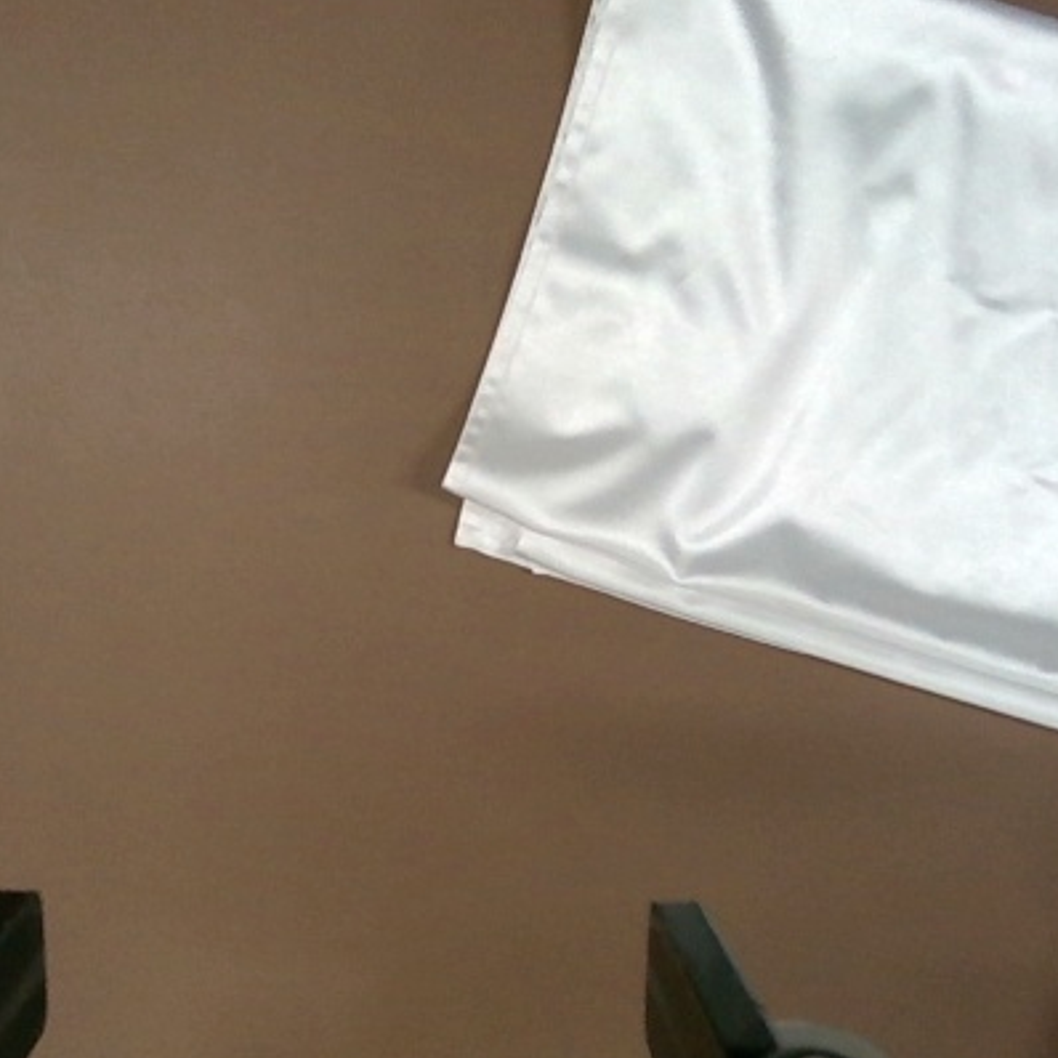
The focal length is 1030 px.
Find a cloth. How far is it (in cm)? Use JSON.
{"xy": [867, 381], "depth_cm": 55.5}
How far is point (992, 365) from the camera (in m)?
0.554
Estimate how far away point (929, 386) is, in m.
0.555
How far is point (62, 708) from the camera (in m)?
0.584
